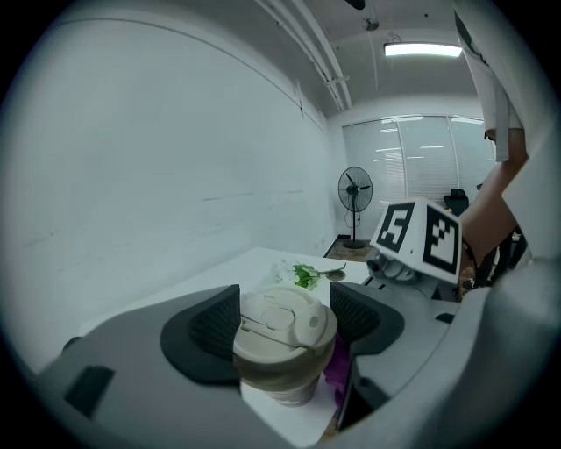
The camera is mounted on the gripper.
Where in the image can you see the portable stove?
no portable stove in view

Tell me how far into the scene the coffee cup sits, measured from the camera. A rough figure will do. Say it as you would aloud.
six centimetres

